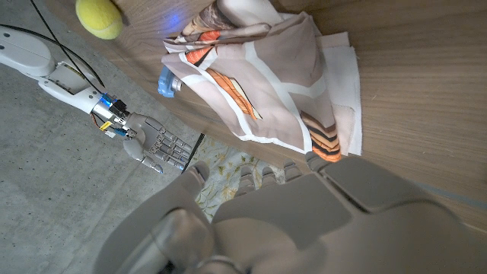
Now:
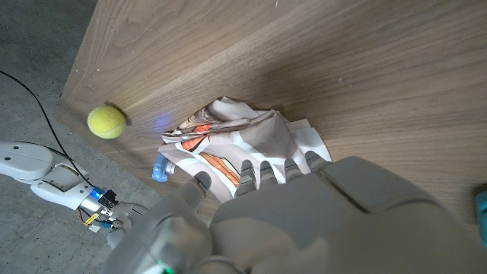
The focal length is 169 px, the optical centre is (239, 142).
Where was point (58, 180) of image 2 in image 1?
[64, 80]
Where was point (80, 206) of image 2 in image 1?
[93, 111]
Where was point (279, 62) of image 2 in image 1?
out of view
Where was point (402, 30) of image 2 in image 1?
out of view
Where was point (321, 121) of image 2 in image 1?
[365, 38]
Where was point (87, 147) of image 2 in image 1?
[91, 50]
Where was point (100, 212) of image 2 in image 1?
[113, 120]
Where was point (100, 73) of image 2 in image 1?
out of view
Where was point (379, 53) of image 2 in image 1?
out of view
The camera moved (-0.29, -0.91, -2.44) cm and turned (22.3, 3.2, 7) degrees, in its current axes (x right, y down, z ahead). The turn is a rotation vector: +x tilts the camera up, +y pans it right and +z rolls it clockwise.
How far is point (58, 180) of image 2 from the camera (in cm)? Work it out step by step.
Match in image 1: (64, 80)
Lens distortion: small, but non-square pixels can throw off triangulation
Estimated depth ≈ 43.1 cm
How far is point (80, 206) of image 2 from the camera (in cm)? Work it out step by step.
Match in image 1: (93, 111)
Lens distortion: small
Corrected for the turn = (93, 111) rotated by (-22.3, -3.2, -7) degrees = (73, 198)
Shift in y = 198 − 206 = -8 px, too small to triangulate
Estimated depth ≈ 44.0 cm
